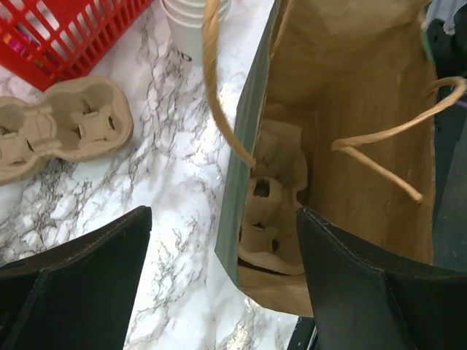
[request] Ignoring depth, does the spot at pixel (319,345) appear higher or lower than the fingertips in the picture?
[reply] Lower
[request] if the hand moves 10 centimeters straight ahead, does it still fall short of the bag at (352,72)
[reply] Yep
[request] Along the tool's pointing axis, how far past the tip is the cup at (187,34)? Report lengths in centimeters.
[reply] ~29.7 centimeters
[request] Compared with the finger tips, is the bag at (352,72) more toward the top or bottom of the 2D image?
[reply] Top
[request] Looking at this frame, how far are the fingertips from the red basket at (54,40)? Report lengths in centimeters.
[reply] ~31.7 centimeters
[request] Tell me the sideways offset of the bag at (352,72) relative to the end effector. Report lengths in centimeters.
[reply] 12.4 centimeters right
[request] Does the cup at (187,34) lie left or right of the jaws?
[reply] Left
